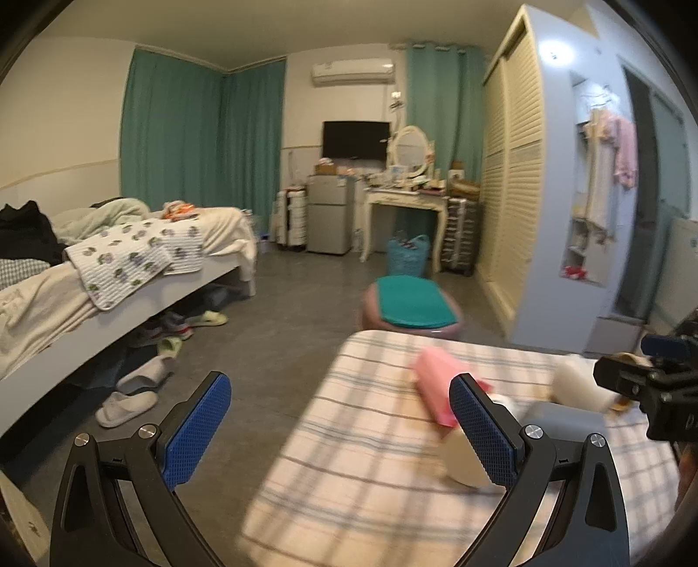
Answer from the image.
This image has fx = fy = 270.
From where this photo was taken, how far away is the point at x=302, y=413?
87.7 cm
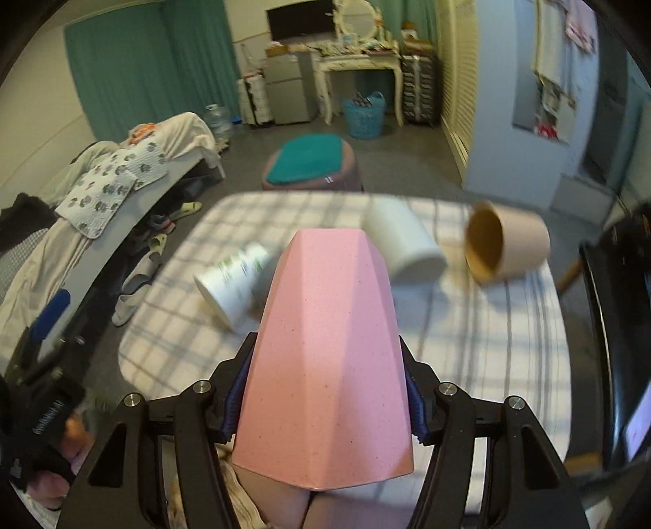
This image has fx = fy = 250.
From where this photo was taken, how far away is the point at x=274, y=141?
203.6 cm
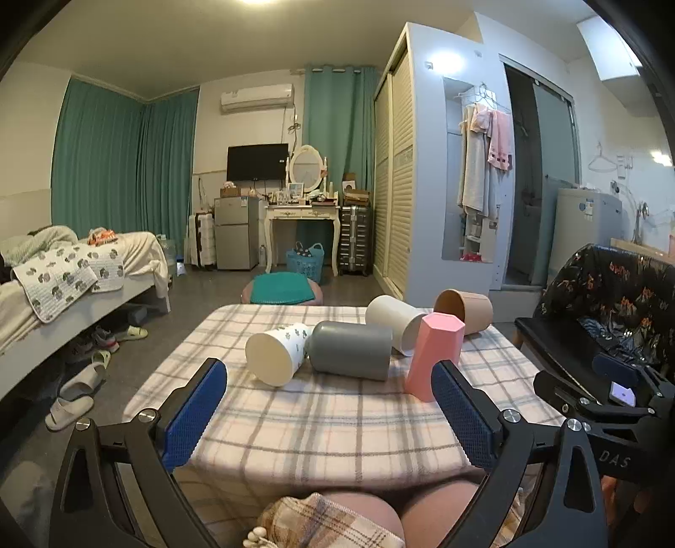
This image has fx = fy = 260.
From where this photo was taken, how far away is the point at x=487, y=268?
144.3 cm
